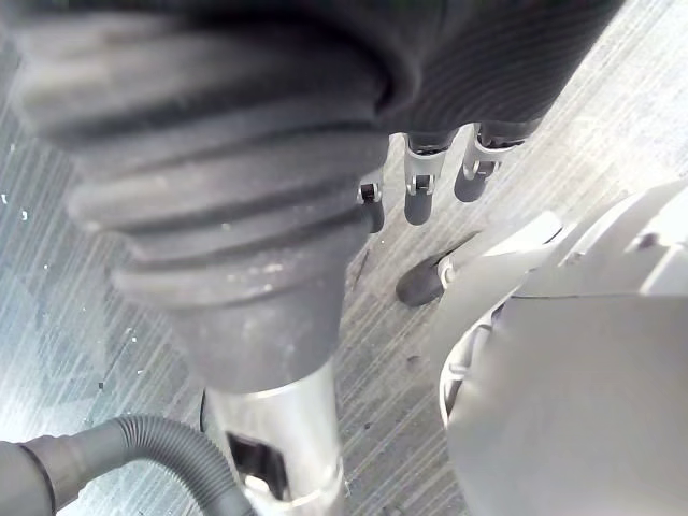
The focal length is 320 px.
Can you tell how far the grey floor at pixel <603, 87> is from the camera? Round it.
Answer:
0.50 m
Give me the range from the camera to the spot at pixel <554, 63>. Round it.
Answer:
0.08 m
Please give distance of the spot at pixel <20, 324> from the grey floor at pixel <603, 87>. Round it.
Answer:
1.38 m
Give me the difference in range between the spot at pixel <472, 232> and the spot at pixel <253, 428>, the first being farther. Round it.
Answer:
0.51 m
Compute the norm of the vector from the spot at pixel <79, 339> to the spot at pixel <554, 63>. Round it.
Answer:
1.06 m
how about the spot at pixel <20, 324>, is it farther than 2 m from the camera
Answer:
no
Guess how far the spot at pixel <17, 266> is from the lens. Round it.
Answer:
0.84 m
